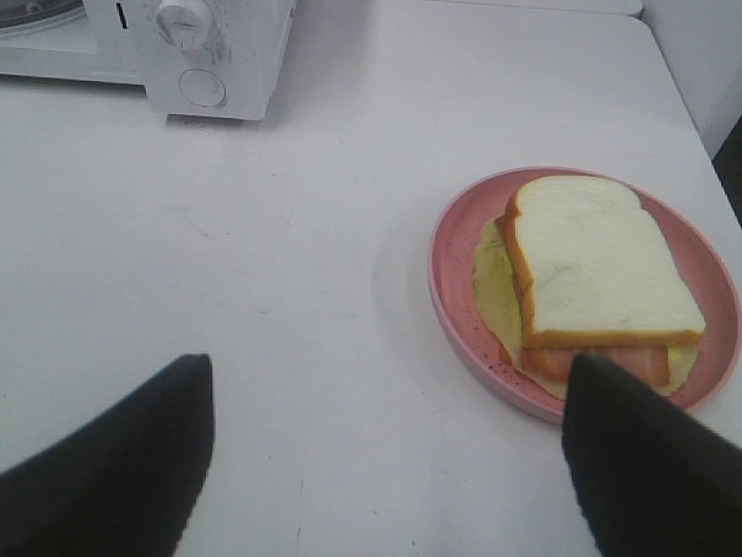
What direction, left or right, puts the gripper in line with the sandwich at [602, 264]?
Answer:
right
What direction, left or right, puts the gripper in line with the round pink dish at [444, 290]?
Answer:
right
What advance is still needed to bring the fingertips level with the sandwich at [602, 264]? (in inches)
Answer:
10.2in
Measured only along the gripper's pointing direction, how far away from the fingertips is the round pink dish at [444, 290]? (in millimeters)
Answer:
284mm
